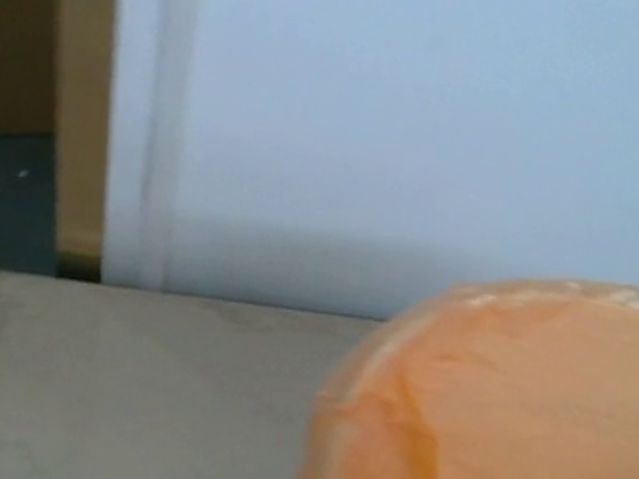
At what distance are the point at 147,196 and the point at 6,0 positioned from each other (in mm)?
1497

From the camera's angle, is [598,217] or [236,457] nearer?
[236,457]

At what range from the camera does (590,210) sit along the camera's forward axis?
2.342ft

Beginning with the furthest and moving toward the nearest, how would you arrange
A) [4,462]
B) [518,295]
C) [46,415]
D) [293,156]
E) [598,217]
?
[598,217], [293,156], [46,415], [4,462], [518,295]

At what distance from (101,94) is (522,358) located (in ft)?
1.348

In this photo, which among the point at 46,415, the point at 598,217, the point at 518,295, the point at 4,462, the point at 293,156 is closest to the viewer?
the point at 518,295

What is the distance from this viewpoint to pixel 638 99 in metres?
0.646

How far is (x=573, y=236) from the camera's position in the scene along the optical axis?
0.732 m

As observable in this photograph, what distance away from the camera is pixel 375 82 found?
625 mm

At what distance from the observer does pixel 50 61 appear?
2.004m

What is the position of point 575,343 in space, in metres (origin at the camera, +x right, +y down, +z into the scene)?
(0.118, 0.049, 0.364)

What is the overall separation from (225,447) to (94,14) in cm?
36.3

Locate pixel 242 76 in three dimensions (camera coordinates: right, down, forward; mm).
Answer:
(-65, -134, 616)

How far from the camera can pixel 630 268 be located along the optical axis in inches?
29.93

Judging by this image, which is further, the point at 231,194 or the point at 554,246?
the point at 554,246

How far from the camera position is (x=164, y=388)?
0.628 meters

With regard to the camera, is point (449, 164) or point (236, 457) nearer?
point (236, 457)

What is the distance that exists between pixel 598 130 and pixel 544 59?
0.086m

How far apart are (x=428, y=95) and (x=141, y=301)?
323 mm

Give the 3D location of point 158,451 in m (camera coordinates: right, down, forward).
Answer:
(-0.129, 0.170, 0.578)

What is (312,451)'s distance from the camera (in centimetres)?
25.3

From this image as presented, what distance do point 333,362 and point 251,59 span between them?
0.286m

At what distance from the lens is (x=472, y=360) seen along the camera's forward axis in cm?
36.0
